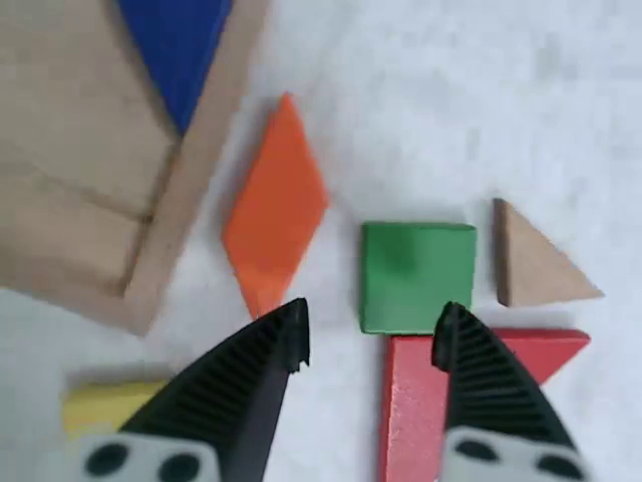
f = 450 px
[request] The surface at (425, 114) from the surface at (180, 448), distance (meters)? Roughly is fine. Leave out the unit.
[reply] 0.11
[request] The surface at (489, 119) from the surface at (302, 423), distance (meters)? Roughly is fine. Leave out the unit.
[reply] 0.11
[request] The surface at (548, 112) from the surface at (229, 407), distance (meters)? Roughly is fine. Leave out the unit.
[reply] 0.12
